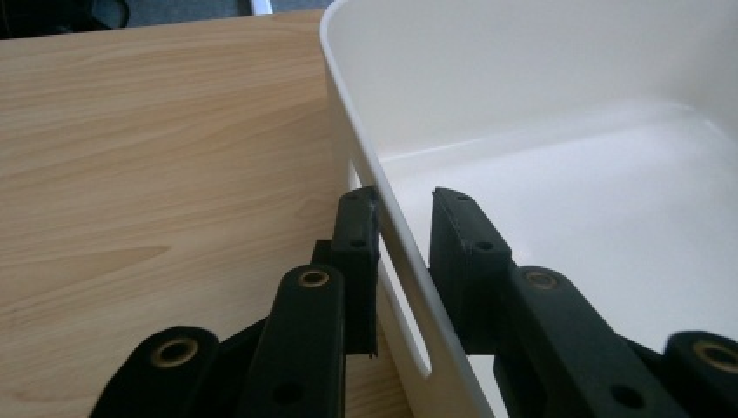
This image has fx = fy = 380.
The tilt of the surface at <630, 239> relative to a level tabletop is 3°.
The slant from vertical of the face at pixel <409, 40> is 8°.
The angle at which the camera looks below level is 56°.
